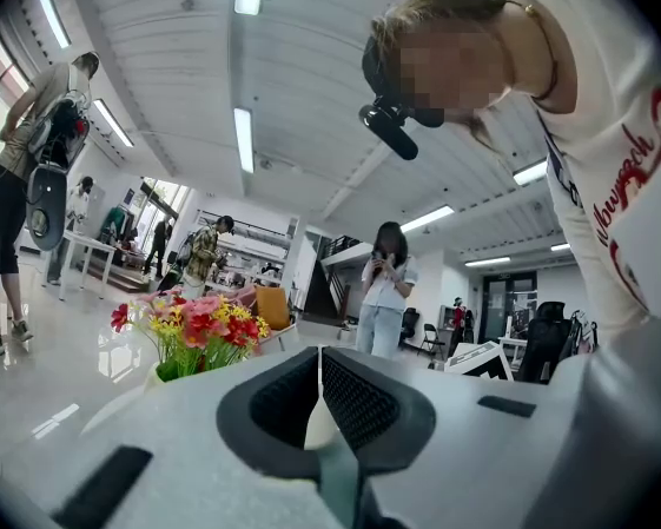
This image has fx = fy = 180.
### Straight-line distance, point (x=282, y=114) to point (x=200, y=339) (meters)? Roughly is fine. Number only.
2.6

### Looking from the camera, how much further away is point (x=282, y=114) than point (x=397, y=328) (meters)? Roughly is fine. Number only.
0.5

### Need to know if point (x=436, y=248) is further from the camera than point (x=200, y=339).
yes

### Please report the distance between the lens and point (x=268, y=132). Report lengths in meters. Roughly is fine. Number only.
2.1

